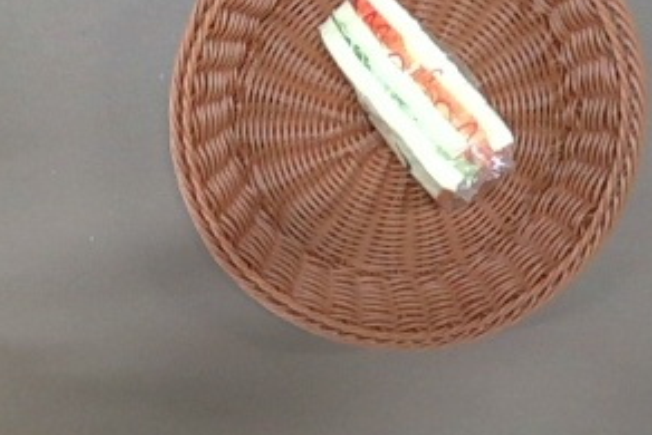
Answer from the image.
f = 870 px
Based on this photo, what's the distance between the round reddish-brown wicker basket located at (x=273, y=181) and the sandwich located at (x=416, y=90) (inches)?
That's roughly 5.4 inches.
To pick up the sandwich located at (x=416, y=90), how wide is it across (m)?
0.056 metres
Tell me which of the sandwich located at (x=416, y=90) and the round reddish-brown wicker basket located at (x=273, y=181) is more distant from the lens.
The round reddish-brown wicker basket is the farther one.
